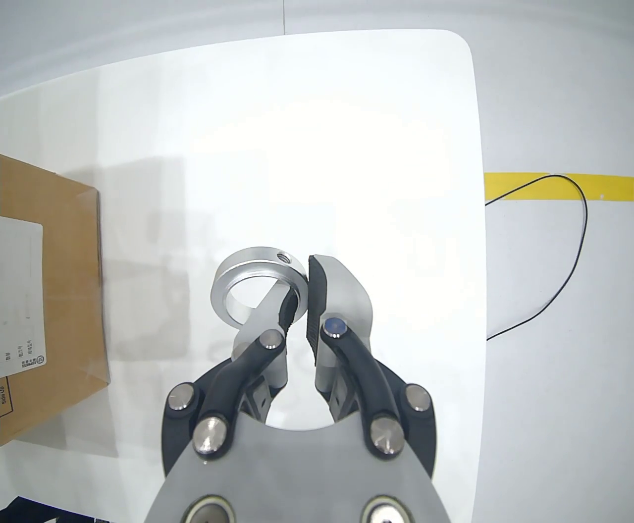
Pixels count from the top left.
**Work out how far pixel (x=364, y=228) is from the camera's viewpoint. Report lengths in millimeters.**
253 millimeters.

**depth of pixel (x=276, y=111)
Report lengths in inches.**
10.1 inches.

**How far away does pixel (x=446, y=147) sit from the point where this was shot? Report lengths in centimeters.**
24.8 centimeters.

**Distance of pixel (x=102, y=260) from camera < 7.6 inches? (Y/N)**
N.

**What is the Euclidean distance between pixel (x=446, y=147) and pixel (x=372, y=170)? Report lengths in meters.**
0.083 meters.

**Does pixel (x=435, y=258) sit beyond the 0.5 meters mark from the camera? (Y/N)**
N.

